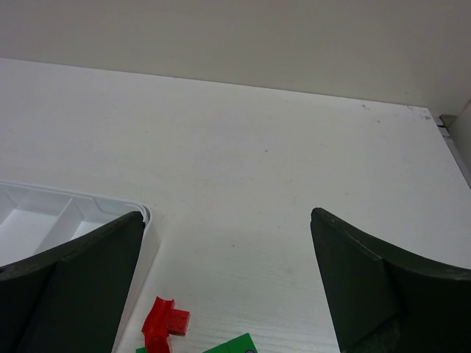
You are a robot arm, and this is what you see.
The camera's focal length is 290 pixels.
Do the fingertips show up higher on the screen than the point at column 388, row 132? no
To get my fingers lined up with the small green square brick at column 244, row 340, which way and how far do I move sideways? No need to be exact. 0.01 m right
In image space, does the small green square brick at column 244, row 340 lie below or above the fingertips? below
